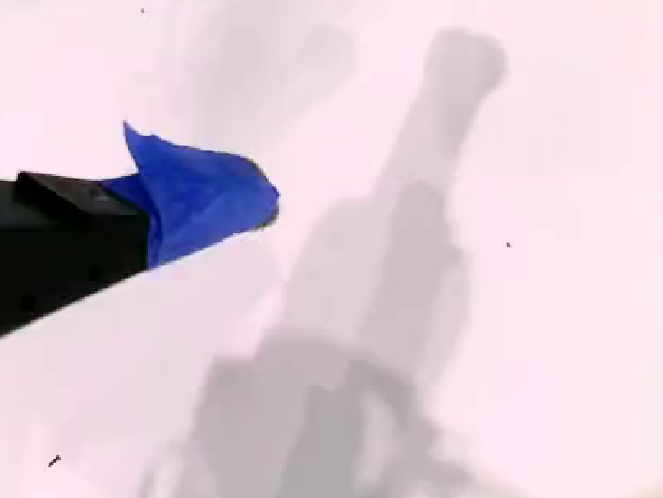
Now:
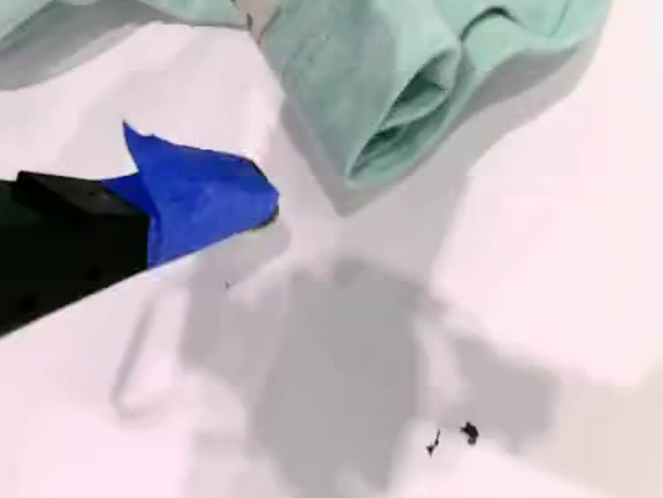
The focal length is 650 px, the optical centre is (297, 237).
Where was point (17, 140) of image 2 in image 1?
[237, 101]
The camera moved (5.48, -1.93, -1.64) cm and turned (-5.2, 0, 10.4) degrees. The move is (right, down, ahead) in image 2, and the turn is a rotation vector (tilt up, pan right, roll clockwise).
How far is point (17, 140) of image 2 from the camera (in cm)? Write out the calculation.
Same point in image 1: (237, 101)
Lens distortion: small
With the camera's turn undone = (237, 101) rotated by (5.2, 0, -10.4) degrees = (206, 52)
Parallax in x = 206 - 17 = 189 px
Pixels from centre = 206 - 297 = -91 px
Depth = (focal length · move right - pixels from centre · move ahead) / parallax = (650 · 5.48 - (-91) · (-1.64)) / 189 = (3562 - 149.24) / 189 = 3412.76 / 189 = 18.1 cm
